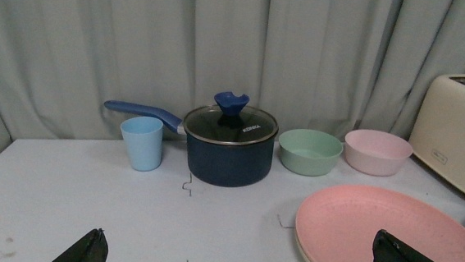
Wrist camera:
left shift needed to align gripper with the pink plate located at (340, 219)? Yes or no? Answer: No
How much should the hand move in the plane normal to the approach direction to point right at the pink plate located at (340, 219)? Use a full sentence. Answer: The sideways and vertical offset from the gripper's axis to the pink plate located at (340, 219) is 194 mm right and 242 mm down.
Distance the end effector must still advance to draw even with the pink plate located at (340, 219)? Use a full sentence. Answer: Projected onto the approach axis, the distance from the fingertips to the pink plate located at (340, 219) comes to 296 mm.
